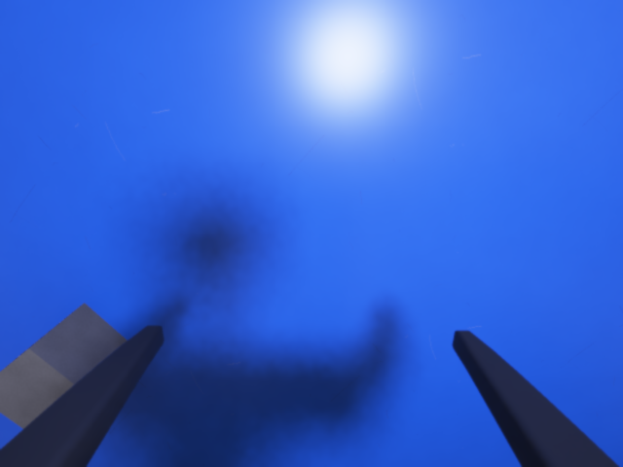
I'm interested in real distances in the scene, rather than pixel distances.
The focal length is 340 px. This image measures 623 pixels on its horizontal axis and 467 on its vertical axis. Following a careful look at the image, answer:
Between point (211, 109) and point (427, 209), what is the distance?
0.14m

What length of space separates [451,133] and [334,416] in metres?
0.21

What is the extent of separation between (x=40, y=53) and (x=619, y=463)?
492 mm

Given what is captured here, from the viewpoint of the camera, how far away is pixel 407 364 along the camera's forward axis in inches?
9.44

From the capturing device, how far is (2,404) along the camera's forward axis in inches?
7.30

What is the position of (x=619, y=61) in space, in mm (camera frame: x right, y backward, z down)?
(165, -180, -92)

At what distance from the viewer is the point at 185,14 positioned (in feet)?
0.55

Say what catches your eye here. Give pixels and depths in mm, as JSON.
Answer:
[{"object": "block", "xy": [55, 364], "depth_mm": 181}]

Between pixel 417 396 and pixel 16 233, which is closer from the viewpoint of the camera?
pixel 16 233

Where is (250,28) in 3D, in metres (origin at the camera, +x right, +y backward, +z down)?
(-0.031, -0.172, -0.104)

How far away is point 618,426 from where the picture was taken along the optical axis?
26.3cm

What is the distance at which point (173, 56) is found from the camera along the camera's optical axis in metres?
0.17

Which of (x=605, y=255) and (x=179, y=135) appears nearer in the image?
(x=179, y=135)

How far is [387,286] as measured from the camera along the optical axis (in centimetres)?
22.0

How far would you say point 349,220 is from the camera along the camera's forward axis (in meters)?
0.20

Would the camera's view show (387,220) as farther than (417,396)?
No

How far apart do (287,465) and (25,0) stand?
33.9 cm

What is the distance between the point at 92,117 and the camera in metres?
0.18
